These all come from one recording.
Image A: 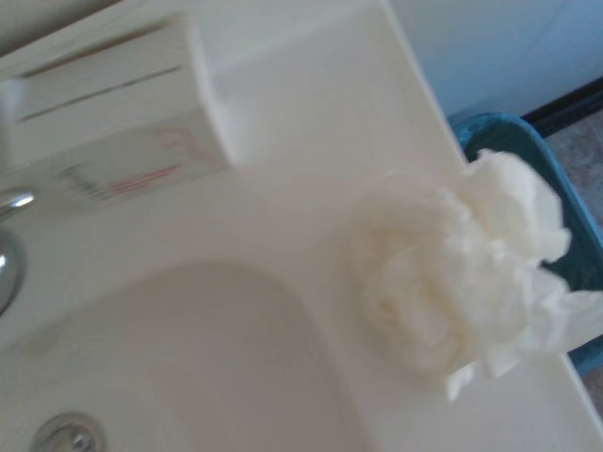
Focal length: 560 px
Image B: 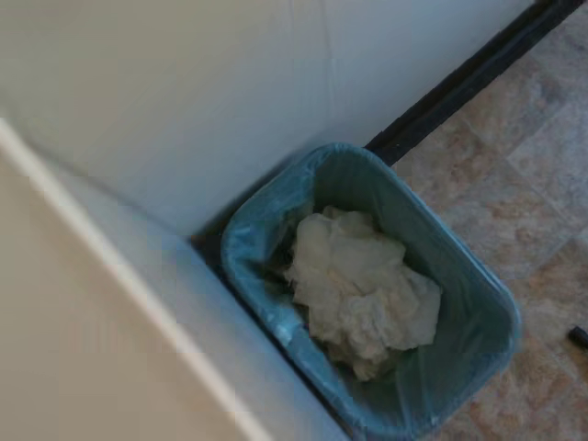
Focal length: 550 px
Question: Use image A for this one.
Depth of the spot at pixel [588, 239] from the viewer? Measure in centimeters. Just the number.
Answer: 76.3

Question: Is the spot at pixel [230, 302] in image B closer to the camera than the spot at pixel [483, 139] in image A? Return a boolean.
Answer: true

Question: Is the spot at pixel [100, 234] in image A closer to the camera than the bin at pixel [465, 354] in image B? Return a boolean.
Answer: true

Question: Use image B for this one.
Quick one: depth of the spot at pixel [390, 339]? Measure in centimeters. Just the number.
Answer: 89.5

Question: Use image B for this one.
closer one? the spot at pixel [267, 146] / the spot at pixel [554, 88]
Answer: spot at pixel [267, 146]

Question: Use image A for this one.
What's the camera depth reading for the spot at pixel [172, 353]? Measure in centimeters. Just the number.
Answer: 39.9

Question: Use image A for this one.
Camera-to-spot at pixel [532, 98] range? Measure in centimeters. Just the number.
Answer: 97.6

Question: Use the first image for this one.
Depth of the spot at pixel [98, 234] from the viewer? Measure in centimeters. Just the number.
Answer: 39.6

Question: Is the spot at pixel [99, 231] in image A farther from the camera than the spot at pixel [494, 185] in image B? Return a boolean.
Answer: false

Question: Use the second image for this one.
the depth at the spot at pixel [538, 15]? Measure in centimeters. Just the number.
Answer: 116.2

